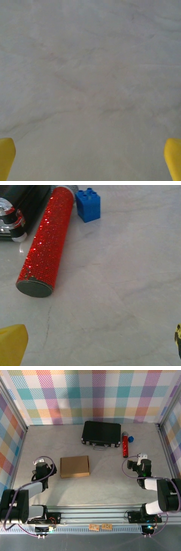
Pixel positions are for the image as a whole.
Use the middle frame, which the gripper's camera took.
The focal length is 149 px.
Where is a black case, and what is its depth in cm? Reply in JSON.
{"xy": [6, 207], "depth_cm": 18.1}
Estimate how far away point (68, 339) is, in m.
0.148
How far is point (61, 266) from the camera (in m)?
0.202
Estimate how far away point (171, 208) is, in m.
0.286
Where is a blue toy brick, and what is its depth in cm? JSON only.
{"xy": [89, 205], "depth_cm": 23.7}
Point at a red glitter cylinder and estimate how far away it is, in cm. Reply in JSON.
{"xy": [45, 241], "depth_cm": 17.7}
